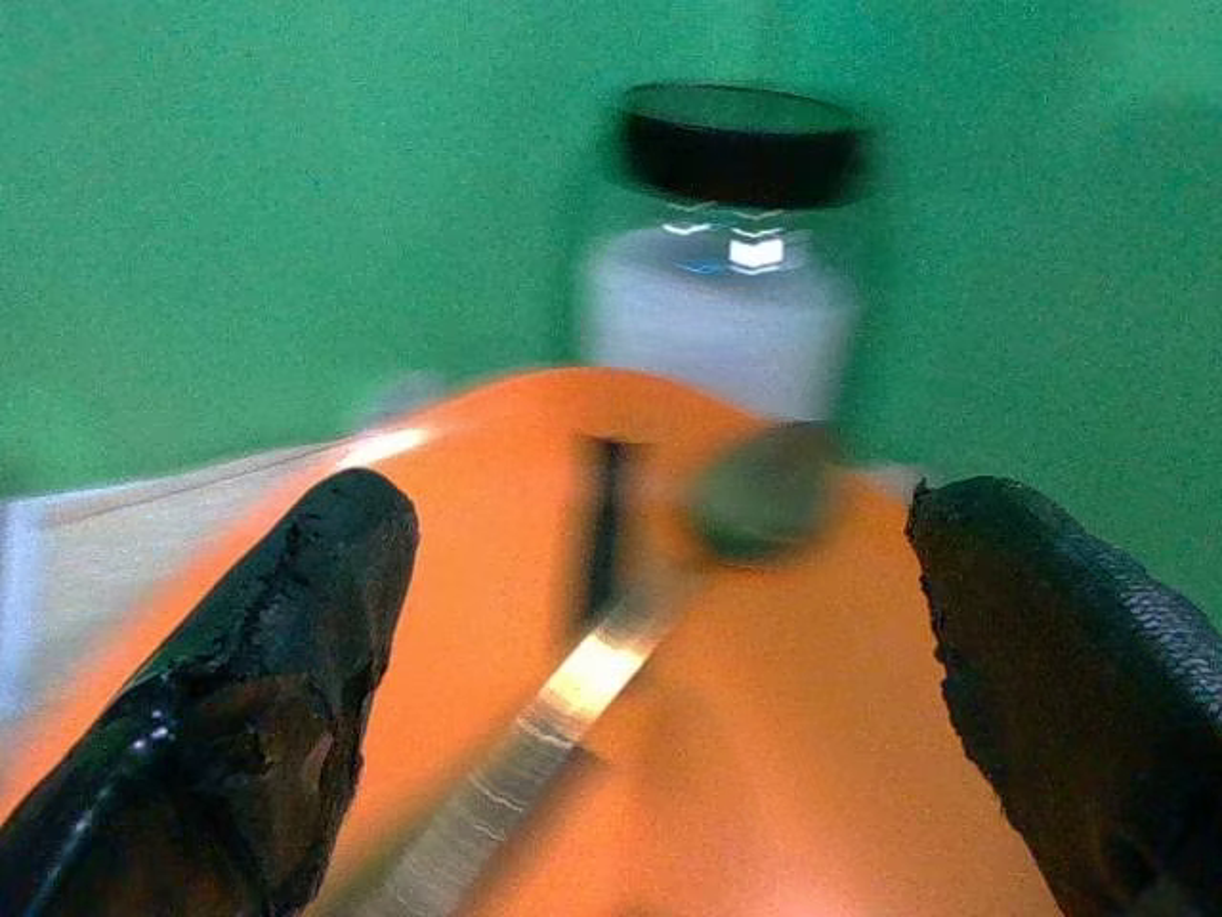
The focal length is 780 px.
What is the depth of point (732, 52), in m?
0.32
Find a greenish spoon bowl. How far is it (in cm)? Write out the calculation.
Location: (764, 486)
Opposite edges: (692, 521), (841, 467)
Size in the image = √((841 − 692)² + (521 − 467)²) = 158 px
Real size ≈ 4.8 cm
Distance from the camera = focal length × real size / size in the image = 780 × 4.8 / 158 = 23.7 cm
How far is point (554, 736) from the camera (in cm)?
16.7
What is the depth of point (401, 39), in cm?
27.6
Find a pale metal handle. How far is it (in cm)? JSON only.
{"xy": [543, 725], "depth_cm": 17.0}
